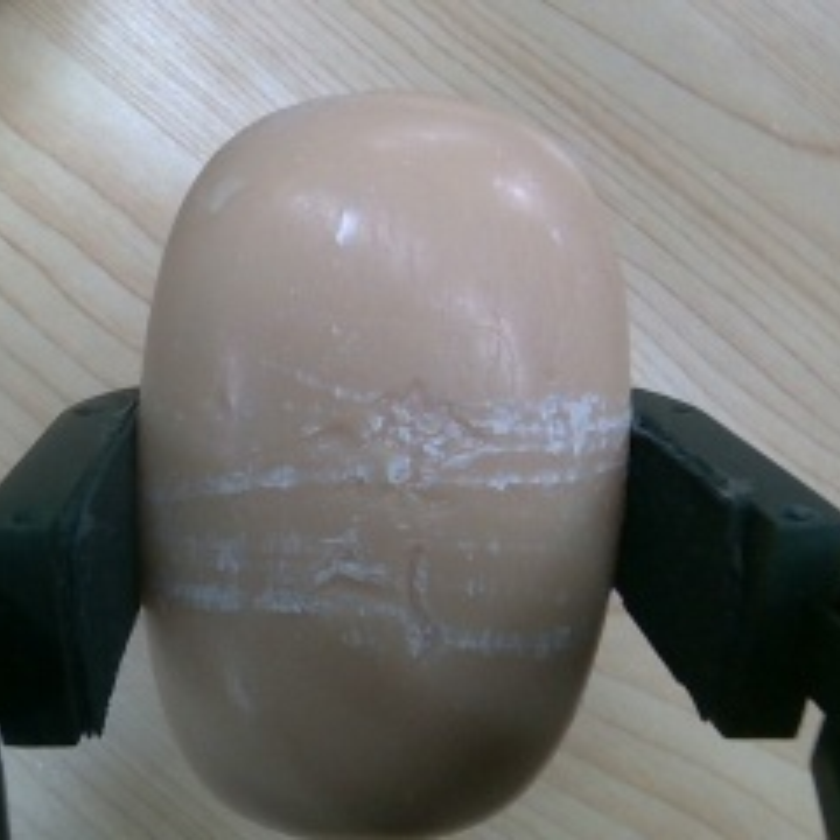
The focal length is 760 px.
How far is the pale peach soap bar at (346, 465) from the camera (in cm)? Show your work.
True span ≈ 5.4 cm
Endpoints: (141, 465), (624, 465)
Apparent span = 624 − 141 = 483 px
Distance = focal length × true span / apparent span = 760 × 5.4 / 483 = 8.5 cm
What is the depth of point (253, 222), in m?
0.08
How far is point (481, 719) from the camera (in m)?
0.08
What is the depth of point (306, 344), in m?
0.08
